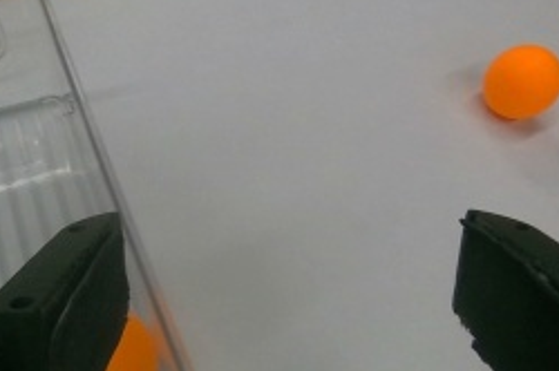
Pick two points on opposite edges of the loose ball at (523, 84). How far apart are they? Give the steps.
Physical size ~ 3.8 cm
Edge pixels: (523, 45), (523, 117)
Size in the image = 117 - 45 = 72 px
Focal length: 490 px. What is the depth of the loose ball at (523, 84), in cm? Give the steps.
Depth = focal length * physical size / size in the image = 490 * 3.8 / 72 = 25.9 cm
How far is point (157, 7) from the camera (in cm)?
31.2
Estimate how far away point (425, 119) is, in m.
0.28
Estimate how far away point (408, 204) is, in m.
0.24
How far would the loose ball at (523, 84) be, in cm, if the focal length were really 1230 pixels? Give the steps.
Depth = focal length * physical size / size in the image = 1230 * 3.8 / 72 = 64.9 cm
